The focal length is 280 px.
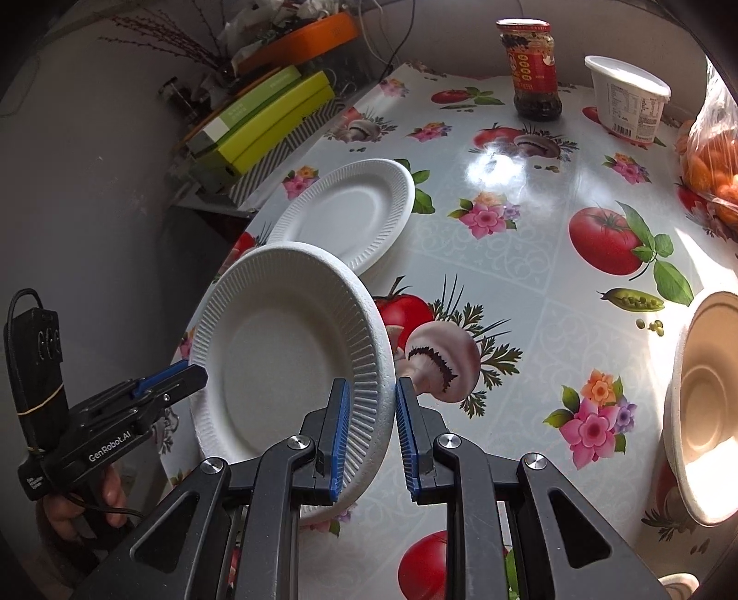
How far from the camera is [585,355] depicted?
135mm

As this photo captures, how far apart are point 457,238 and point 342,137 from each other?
268 mm

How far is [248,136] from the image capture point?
38.7cm

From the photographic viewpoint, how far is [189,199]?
699mm

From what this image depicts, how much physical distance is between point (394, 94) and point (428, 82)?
0.084 metres

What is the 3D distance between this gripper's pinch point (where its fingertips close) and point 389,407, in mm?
15

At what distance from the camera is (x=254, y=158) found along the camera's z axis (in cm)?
41.2

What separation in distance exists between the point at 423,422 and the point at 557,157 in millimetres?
287

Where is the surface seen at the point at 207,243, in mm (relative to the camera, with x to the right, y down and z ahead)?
(-647, -280, 985)

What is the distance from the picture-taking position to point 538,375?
144mm

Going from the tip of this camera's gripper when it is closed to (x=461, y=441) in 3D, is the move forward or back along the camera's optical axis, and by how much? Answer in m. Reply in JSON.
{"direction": "back", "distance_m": 0.052}

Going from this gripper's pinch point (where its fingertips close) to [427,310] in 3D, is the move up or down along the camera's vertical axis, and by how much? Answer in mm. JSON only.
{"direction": "up", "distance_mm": 39}

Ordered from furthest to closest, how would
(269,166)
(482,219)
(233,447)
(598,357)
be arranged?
1. (269,166)
2. (482,219)
3. (233,447)
4. (598,357)

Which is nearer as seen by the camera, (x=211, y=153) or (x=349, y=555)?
(x=349, y=555)

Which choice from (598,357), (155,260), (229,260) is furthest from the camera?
(155,260)

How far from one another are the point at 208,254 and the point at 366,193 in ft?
3.229

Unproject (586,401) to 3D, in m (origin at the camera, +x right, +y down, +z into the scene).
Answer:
(0.127, 0.051, 0.123)

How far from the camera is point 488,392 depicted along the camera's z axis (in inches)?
6.05

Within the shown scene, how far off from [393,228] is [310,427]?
16.9 cm

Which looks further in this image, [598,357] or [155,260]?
[155,260]

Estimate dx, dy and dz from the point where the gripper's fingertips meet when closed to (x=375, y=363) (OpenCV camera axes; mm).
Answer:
(2, -14, -2)

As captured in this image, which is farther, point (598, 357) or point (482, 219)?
point (482, 219)

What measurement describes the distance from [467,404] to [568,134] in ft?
1.044

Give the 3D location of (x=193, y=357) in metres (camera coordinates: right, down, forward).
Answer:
(-0.136, 0.034, 0.189)

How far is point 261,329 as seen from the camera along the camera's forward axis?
185mm

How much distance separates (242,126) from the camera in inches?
14.87

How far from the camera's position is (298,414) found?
0.504ft
